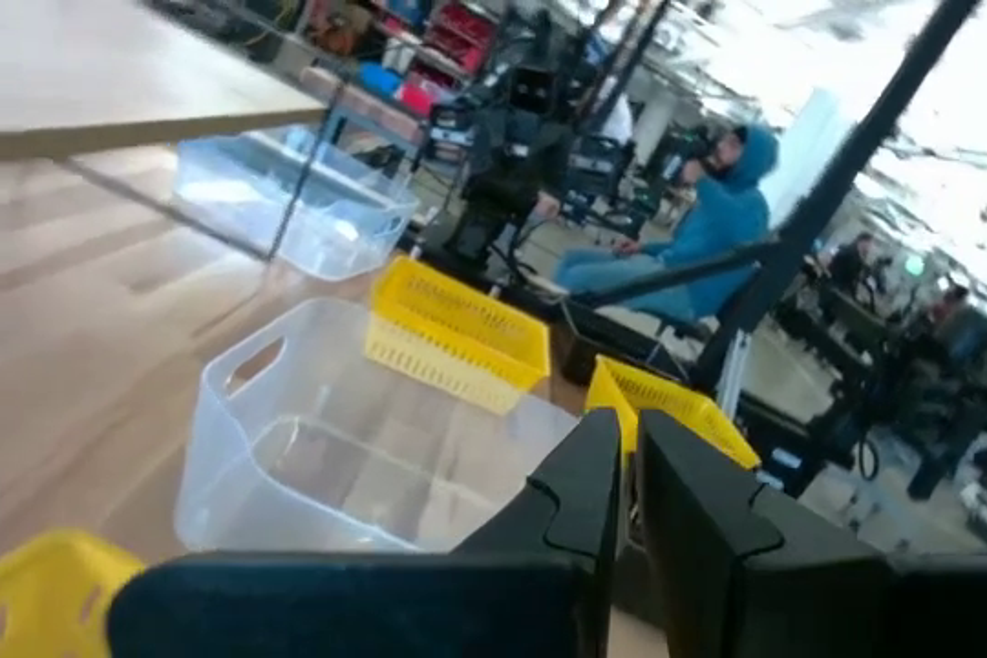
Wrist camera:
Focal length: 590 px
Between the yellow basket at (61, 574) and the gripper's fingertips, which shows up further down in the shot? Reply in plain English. The yellow basket at (61, 574) is further down in the shot.
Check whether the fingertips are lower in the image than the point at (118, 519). No.
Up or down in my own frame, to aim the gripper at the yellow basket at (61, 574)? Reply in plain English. Go down.
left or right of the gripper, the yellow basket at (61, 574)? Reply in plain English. I'm going with left.
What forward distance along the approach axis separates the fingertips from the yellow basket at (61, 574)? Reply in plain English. 0.045 metres forward.
